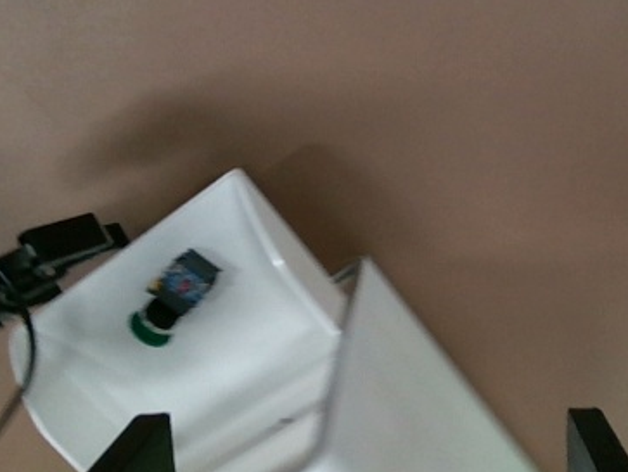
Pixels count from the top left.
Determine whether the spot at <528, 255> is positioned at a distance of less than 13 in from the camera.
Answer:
no
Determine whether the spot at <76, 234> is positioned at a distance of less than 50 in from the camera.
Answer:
yes
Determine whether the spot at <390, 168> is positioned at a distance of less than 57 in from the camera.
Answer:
yes
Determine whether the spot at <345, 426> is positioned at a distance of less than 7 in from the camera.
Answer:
no
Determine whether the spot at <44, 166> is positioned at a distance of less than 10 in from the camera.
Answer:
no
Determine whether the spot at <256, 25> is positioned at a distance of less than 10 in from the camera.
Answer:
no
